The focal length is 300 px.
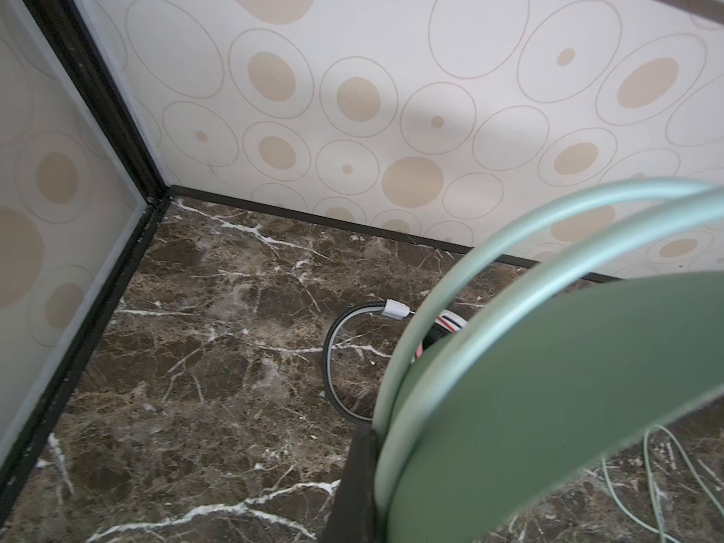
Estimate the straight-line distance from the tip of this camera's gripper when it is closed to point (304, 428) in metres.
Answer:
0.350

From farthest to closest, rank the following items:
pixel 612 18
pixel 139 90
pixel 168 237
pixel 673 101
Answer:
pixel 168 237, pixel 139 90, pixel 673 101, pixel 612 18

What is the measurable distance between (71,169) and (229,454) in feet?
1.295

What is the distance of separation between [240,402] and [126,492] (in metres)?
0.133

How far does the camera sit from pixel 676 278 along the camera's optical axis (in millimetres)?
61

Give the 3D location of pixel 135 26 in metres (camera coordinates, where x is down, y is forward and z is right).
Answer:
(-0.262, 0.365, -0.256)

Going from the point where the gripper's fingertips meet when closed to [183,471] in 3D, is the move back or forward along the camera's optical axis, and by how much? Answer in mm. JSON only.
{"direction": "forward", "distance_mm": 272}

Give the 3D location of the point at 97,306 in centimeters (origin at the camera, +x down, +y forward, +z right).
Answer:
(4.7, 46.6, -37.9)

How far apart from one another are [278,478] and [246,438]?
60 mm

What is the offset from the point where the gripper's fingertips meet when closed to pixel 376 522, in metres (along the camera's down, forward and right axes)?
(-0.002, -0.030, -0.003)

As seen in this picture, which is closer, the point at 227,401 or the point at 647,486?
the point at 227,401

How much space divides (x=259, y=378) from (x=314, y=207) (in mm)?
297

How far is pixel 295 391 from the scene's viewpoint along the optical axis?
423 millimetres

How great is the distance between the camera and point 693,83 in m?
0.335

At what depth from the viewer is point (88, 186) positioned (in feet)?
1.468

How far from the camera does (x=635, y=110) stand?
1.213 ft

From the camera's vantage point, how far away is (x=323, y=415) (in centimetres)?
41.5

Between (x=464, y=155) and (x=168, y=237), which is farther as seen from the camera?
(x=168, y=237)

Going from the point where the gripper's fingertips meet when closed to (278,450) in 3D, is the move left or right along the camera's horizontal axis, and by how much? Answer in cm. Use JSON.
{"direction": "left", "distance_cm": 10.9}

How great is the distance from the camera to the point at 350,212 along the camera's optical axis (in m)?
0.581

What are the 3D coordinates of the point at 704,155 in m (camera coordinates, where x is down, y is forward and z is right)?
(-0.157, 0.406, 0.498)

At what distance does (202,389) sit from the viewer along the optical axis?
0.407 meters

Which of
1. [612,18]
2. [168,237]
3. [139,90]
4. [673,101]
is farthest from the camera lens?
[168,237]

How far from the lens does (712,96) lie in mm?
343

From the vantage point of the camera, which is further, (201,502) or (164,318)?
(164,318)

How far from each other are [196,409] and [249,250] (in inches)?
8.91

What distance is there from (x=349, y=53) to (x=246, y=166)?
247 mm
